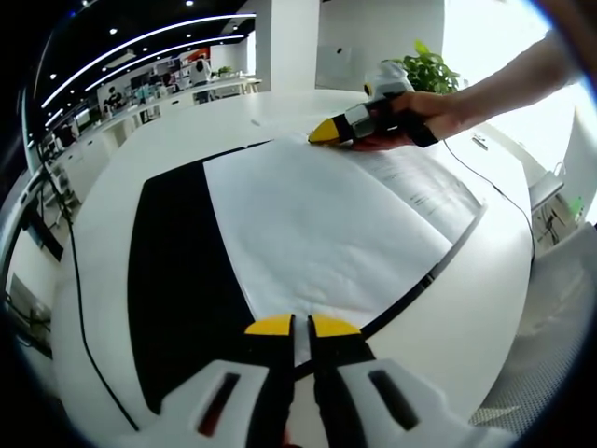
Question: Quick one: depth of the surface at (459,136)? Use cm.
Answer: around 56.7 centimetres

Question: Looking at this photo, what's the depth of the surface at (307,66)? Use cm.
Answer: around 219.8 centimetres

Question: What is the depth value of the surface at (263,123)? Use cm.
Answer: around 40.5 centimetres

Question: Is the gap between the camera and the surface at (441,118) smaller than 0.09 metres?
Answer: no

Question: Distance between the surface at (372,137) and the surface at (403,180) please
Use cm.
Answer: around 7.9 centimetres

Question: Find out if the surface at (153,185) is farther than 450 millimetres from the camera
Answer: no

